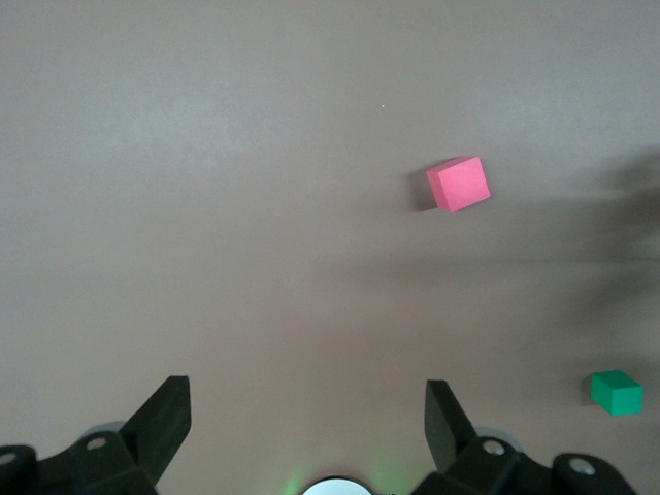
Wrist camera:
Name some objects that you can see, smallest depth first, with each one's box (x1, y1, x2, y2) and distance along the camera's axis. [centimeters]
pink cube: [427, 156, 491, 211], 54.5 cm
green cube: [591, 370, 642, 416], 63.9 cm

